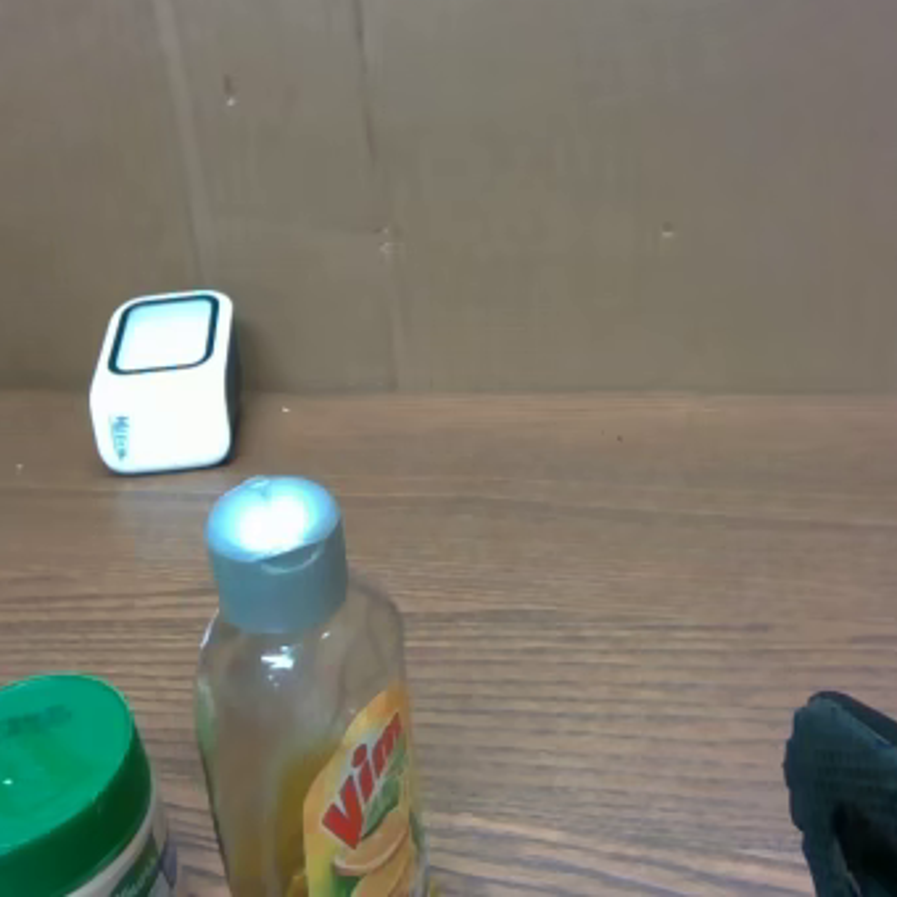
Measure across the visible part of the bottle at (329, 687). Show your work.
Actual size ≈ 4.9 cm
Opposite edges: (197, 701), (401, 680)
Size in the image = sqrt((401 - 197)^2 + (701 - 680)^2) = 205 px
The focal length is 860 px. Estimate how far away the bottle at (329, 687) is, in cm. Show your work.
Distance from the camera = focal length * actual size / size in the image = 860 * 4.9 / 205 = 20.6 cm
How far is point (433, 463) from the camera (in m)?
0.547
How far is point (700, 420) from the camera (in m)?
0.563
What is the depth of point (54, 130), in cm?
64.3
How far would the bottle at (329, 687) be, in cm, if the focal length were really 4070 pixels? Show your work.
Distance from the camera = focal length * actual size / size in the image = 4070 * 4.9 / 205 = 97.3 cm
